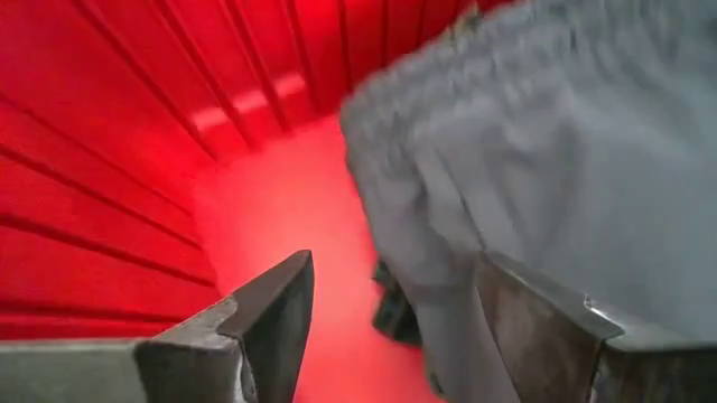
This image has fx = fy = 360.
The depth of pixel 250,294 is 7.5 cm.
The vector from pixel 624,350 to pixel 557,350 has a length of 1.7 cm.
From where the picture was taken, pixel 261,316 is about 6.7 cm away.
